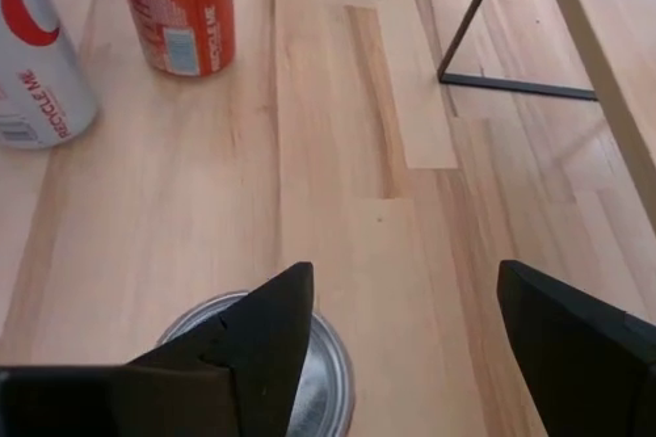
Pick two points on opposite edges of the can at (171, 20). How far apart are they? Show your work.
True size ≈ 6.0 cm
Opposite edges: (134, 20), (234, 20)
Apparent size = 234 - 134 = 100 px
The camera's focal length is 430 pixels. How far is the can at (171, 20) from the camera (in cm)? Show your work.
Distance = focal length * true size / apparent size = 430 * 6.0 / 100 = 25.8 cm
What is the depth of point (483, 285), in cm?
28.3
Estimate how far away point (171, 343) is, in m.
0.065
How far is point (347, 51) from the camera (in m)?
0.358
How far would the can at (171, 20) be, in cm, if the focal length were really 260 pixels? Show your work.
Distance = focal length * true size / apparent size = 260 * 6.0 / 100 = 15.6 cm
